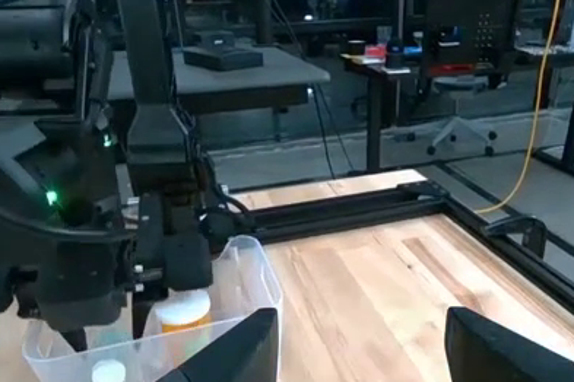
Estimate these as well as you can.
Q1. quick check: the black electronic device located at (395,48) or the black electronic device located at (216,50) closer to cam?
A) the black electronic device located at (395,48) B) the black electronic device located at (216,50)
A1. B

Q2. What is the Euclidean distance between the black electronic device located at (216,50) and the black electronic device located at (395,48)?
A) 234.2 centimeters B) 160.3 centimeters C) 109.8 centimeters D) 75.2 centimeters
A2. B

